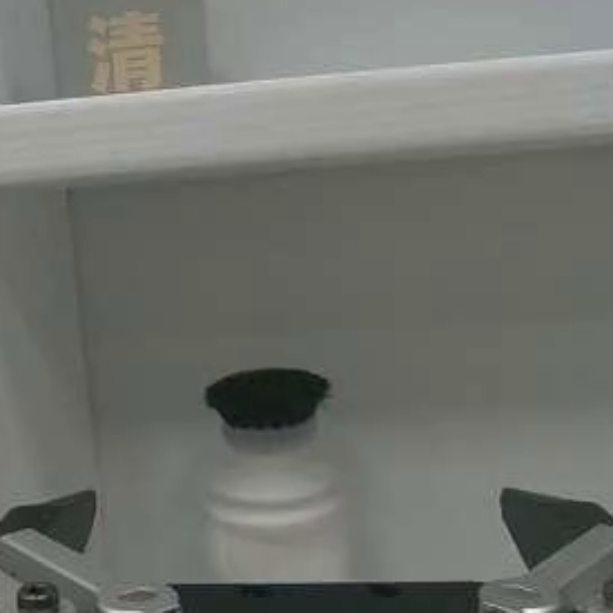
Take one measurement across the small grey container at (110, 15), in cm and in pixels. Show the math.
True span: about 4.0 cm
Endpoints: (56, 19), (203, 10)
Span in the image = sqrt((203 - 56)^2 + (19 - 10)^2) = 147 px
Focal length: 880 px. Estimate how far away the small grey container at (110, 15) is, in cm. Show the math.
Distance from the camera = focal length * true span / span in the image = 880 * 4.0 / 147 = 23.9 cm
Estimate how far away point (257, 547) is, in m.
0.247
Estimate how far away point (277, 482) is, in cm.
24.8
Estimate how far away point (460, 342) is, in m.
0.292
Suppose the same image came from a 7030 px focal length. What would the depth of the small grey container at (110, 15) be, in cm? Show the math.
Distance from the camera = focal length * true span / span in the image = 7030 * 4.0 / 147 = 191.3 cm
